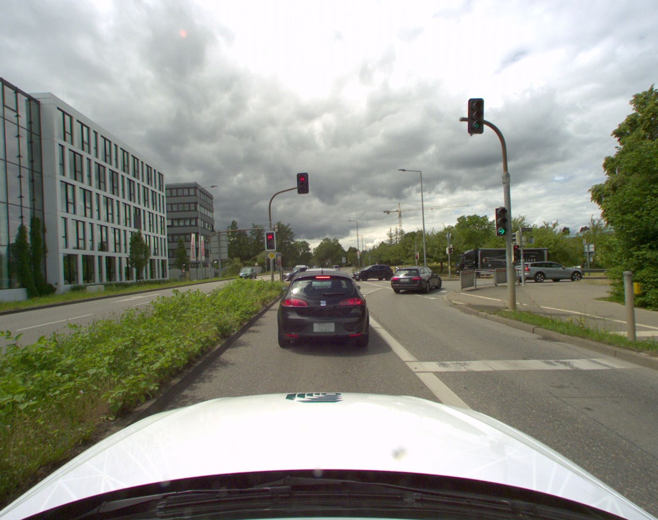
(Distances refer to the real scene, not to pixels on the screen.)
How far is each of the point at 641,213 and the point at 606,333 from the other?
26.1 feet

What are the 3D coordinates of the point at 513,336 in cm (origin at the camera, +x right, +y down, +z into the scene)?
(383, 159, 732)

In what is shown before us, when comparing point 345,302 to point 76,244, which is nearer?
point 345,302

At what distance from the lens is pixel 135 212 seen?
45.3 metres

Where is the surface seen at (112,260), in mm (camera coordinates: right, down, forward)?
(-26526, 44, 39524)

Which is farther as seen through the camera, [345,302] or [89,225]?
[89,225]

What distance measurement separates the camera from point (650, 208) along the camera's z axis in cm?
1202

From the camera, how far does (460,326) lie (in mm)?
8470

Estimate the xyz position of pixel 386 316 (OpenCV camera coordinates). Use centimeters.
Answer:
(170, 168, 1036)

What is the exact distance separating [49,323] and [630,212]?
19194 mm

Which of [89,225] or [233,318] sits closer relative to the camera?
[233,318]

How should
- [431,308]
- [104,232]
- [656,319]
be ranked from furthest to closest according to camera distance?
[104,232] → [431,308] → [656,319]

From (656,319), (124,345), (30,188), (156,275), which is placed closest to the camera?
(124,345)

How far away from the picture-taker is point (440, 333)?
25.2 ft

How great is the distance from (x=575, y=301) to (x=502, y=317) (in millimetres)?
6617

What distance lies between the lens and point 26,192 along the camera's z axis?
1176 inches

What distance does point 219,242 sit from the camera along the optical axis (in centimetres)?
4290

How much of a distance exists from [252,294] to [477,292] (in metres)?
11.6

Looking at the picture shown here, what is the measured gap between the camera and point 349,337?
5.91 metres

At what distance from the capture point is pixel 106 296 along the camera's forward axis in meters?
17.7

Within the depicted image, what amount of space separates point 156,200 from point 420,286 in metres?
48.1

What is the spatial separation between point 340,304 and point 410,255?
52884mm

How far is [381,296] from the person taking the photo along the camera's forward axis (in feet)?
56.6
